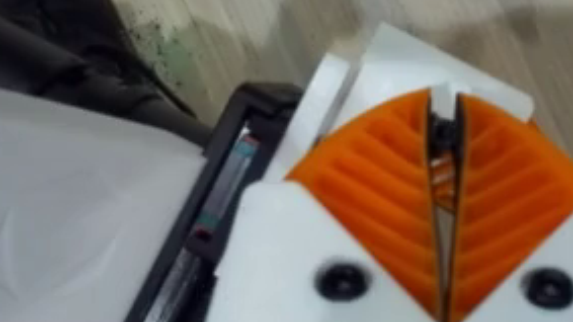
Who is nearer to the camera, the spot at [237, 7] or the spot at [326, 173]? the spot at [326, 173]
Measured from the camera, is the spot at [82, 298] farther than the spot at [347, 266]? yes
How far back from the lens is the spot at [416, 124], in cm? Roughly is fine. 16 cm
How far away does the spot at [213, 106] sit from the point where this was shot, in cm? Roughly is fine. 43 cm
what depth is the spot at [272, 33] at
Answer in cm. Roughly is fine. 41 cm
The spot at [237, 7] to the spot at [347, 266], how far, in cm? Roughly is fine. 31 cm
